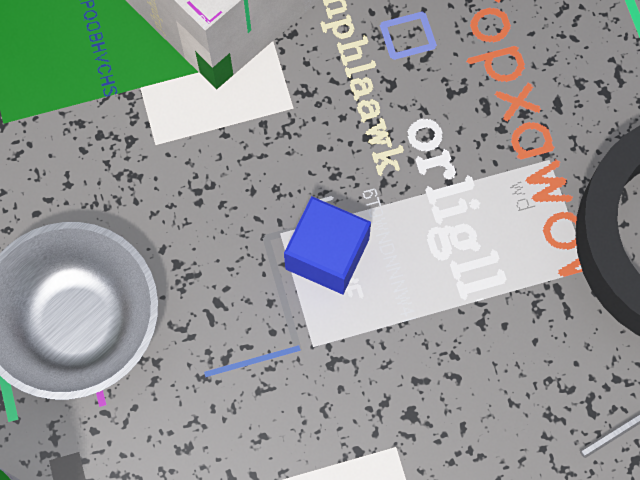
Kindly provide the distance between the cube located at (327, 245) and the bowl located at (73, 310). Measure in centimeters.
11.7 cm
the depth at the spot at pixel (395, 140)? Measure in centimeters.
61.8 cm
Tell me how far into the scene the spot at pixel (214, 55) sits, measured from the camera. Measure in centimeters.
59.3 cm
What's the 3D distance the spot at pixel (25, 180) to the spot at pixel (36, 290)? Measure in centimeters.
5.5 cm
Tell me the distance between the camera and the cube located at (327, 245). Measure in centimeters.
57.3 cm
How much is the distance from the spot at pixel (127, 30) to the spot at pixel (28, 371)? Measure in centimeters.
17.1 cm
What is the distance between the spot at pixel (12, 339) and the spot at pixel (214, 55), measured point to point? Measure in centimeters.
15.2 cm
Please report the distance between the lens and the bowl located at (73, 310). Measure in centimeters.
59.0 cm
